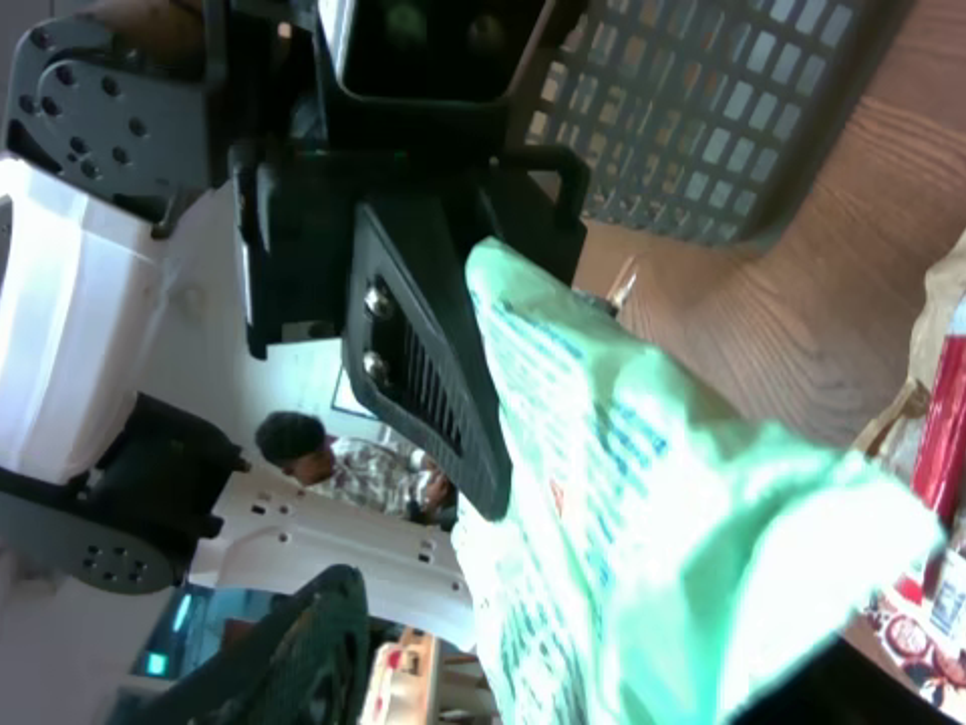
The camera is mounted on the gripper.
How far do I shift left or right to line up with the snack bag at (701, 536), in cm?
Something like 1.5 cm right.
